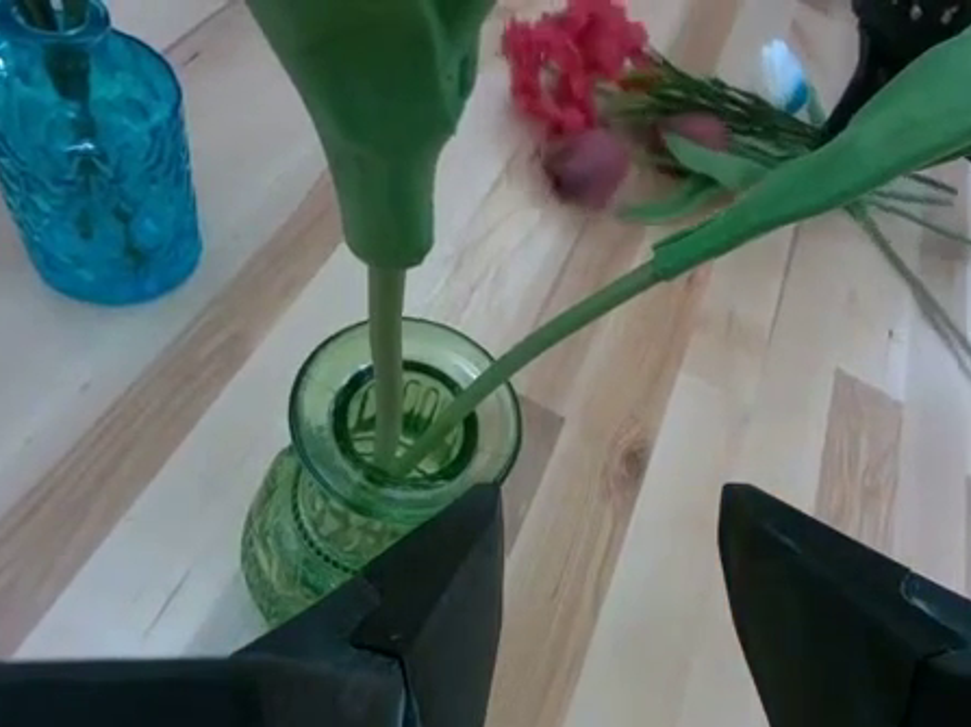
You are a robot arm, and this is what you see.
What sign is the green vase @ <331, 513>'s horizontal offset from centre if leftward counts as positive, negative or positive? positive
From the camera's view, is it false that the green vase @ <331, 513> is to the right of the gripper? yes
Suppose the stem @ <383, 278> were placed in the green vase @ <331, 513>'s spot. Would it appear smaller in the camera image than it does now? yes
